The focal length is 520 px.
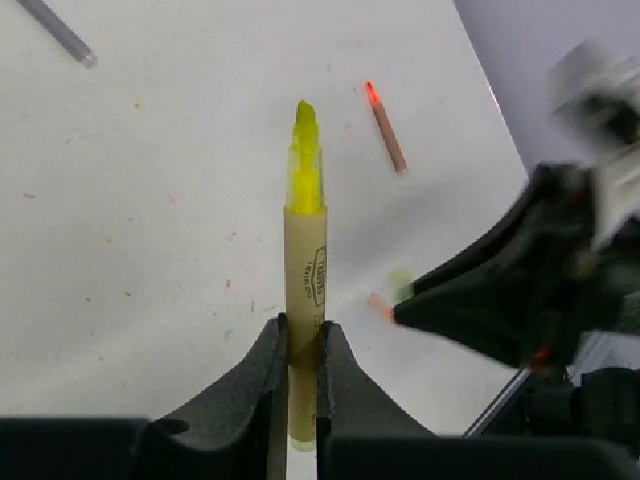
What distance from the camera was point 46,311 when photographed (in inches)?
12.79

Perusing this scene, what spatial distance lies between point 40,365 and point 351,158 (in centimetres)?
33.2

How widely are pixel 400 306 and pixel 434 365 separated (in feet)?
0.80

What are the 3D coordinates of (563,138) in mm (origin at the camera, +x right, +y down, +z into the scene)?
(348, -145, 736)

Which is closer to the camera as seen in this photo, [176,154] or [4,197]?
[4,197]

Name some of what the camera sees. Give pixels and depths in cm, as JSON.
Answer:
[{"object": "orange-red pen", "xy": [386, 128], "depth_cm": 56.0}]

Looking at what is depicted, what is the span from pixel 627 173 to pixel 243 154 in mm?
304

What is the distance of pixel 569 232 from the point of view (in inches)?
9.00

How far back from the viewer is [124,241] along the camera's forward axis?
366mm

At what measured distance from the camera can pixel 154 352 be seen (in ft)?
1.17

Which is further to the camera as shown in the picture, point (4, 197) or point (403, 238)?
point (403, 238)

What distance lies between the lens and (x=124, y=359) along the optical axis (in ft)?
1.13

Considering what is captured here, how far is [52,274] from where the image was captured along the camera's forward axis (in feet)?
1.09

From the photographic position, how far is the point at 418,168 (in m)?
0.58

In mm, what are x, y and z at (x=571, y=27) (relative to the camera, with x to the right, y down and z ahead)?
(330, -279, 683)

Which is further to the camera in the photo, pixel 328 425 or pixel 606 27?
pixel 606 27

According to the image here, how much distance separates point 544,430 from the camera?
1.816 ft

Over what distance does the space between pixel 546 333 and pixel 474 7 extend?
0.64 metres
